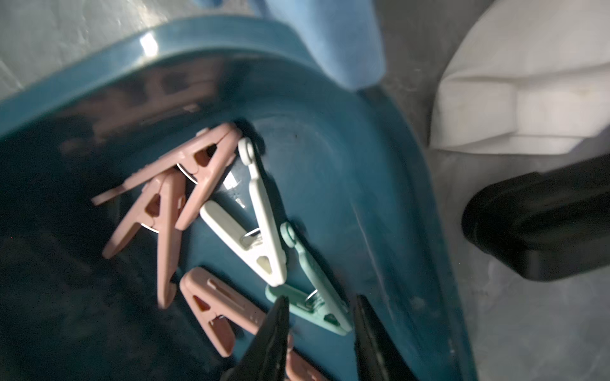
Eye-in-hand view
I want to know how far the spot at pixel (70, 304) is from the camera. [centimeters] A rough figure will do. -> 11 centimeters.
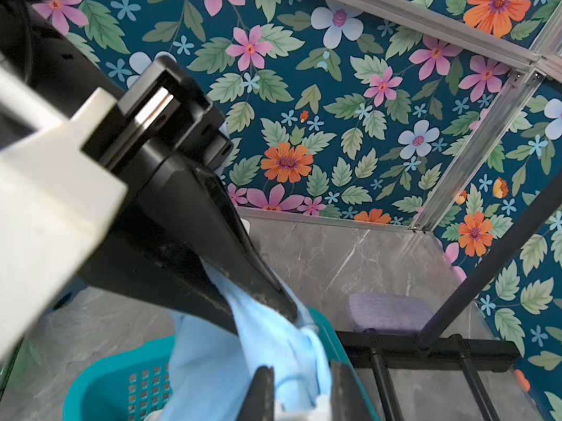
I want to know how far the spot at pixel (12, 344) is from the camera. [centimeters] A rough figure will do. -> 7 centimeters.
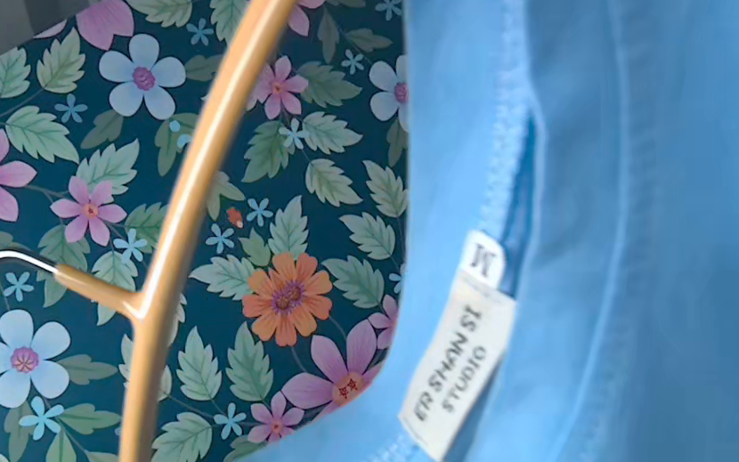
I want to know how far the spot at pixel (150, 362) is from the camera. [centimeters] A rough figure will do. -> 12 centimeters.
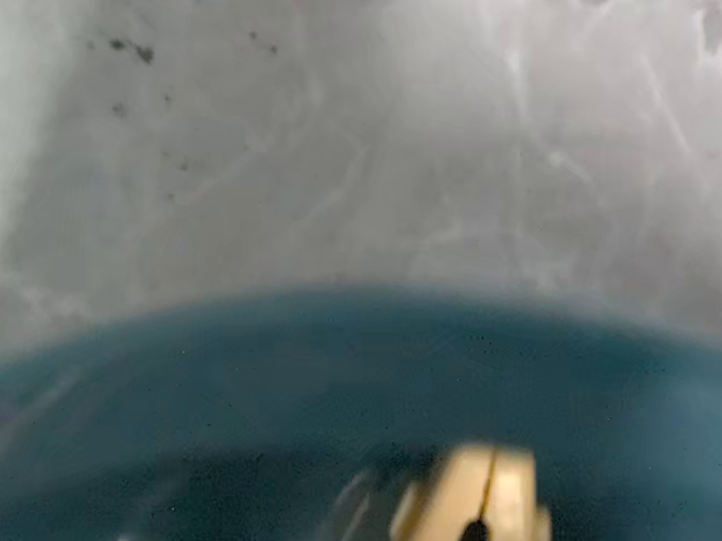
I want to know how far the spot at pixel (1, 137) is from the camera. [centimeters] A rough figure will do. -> 11 centimeters.
